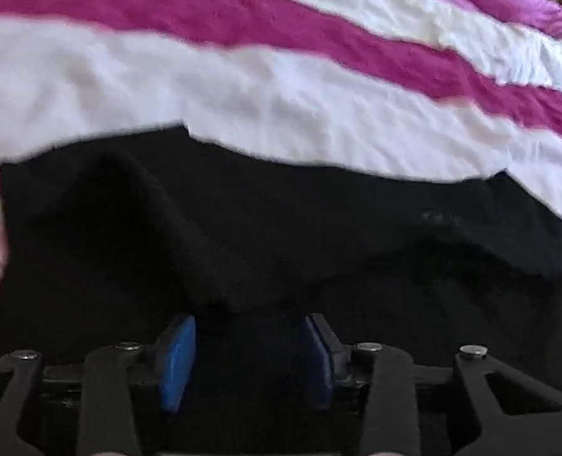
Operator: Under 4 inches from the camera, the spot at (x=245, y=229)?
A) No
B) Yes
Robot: A)
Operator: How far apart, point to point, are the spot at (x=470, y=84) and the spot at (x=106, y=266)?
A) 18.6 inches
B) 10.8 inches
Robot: A)
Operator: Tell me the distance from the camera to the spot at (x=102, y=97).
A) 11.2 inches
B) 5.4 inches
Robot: A)
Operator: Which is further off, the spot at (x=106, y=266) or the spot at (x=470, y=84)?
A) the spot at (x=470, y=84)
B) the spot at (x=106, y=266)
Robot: A)
